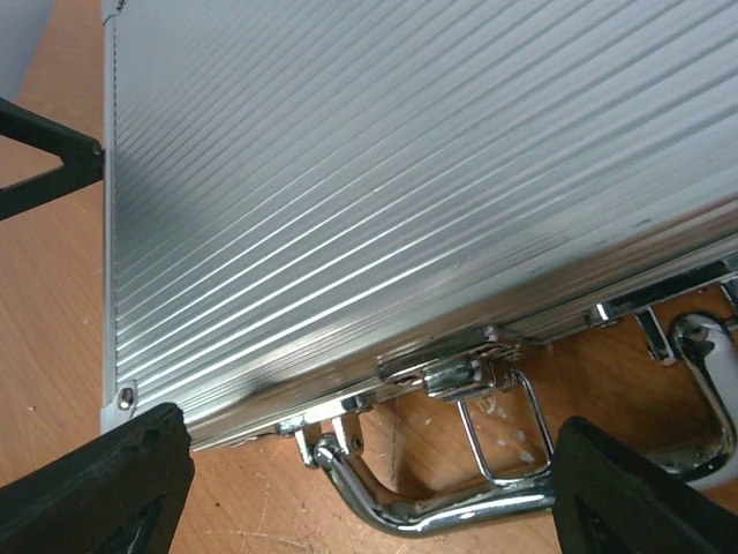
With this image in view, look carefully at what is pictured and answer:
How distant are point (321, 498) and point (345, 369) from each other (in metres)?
0.09

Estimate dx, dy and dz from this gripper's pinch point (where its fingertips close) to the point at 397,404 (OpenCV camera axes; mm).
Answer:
(8, 10, 52)

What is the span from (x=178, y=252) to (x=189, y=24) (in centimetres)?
8.5

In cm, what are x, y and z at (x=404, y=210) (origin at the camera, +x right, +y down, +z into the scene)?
(0.7, -1.2, 8.5)

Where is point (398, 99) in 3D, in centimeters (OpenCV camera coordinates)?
(0.6, -3.6, 9.2)

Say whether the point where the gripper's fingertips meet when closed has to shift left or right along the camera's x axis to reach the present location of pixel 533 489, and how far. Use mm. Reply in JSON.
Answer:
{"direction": "right", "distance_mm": 39}

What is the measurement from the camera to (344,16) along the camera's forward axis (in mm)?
109

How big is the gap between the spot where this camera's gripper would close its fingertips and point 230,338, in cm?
3.9

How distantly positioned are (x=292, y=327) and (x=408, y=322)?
2.7 centimetres

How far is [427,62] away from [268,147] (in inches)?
1.80

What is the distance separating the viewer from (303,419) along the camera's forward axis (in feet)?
0.41

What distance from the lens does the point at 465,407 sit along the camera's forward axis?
13.2 centimetres

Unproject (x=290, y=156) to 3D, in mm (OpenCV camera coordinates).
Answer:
(-19, -28, 109)

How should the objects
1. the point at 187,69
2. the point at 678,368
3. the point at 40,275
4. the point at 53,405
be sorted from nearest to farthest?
the point at 678,368 → the point at 187,69 → the point at 53,405 → the point at 40,275

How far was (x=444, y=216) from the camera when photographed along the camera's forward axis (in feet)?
0.26

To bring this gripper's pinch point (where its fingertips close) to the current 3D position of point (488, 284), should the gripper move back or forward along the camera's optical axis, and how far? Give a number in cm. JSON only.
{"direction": "back", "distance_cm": 2.2}

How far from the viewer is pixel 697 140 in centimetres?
5.9

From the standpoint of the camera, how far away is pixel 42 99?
442 mm

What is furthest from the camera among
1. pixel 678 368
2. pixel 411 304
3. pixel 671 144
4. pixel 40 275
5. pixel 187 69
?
pixel 40 275

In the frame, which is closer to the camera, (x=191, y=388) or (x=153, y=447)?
(x=153, y=447)

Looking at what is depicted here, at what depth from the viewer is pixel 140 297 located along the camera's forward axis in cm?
13.4

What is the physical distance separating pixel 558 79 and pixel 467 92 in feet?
0.05

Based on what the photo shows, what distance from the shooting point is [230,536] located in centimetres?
17.8

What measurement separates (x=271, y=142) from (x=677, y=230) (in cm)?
8.9

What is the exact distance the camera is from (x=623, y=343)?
0.374ft

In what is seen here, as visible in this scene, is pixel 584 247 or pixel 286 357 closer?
pixel 584 247

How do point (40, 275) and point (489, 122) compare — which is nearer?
point (489, 122)
